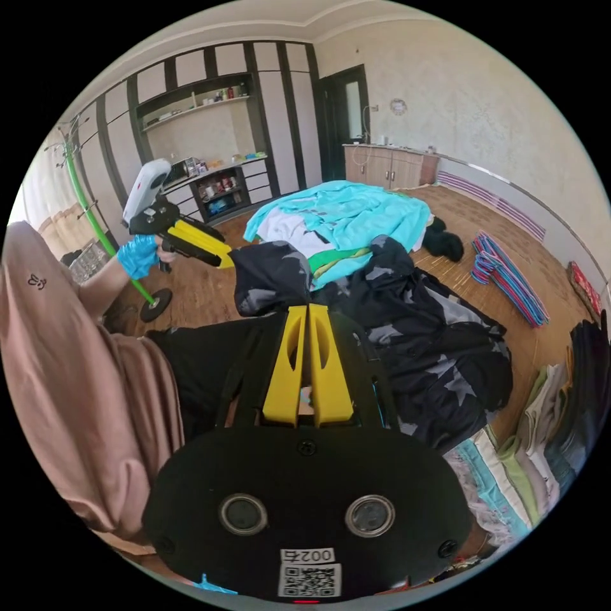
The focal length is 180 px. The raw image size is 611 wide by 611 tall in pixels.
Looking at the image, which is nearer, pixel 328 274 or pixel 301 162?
pixel 328 274

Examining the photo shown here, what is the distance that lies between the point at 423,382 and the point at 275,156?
3701 mm

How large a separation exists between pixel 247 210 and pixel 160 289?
209.7 centimetres

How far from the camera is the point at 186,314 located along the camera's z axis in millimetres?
1426

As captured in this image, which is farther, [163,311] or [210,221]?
[210,221]

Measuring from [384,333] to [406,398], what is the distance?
15.1cm

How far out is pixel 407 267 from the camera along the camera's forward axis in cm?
44.1

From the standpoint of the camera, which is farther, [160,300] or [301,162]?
[301,162]

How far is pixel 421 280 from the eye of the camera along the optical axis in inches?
18.19

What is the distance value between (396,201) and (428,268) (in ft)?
1.290

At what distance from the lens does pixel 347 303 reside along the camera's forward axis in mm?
436

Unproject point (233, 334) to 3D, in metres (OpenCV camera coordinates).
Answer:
(-0.153, 0.056, 0.347)

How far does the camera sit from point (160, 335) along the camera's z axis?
339 mm

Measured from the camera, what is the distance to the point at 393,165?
1.601m

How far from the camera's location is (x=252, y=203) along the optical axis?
2917mm

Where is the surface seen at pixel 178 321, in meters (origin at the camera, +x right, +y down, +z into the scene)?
(-1.186, 0.131, 1.377)

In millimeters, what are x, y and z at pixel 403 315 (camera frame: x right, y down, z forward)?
(237, 20, 401)

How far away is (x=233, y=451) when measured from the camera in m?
0.041

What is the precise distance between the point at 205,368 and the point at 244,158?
376.6cm

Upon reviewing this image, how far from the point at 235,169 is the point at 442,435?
3716mm

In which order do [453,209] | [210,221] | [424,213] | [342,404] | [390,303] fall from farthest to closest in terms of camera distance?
[210,221] → [453,209] → [424,213] → [390,303] → [342,404]

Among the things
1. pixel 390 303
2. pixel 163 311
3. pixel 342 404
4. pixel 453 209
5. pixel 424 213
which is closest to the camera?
pixel 342 404

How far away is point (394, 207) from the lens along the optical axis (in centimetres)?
66.3
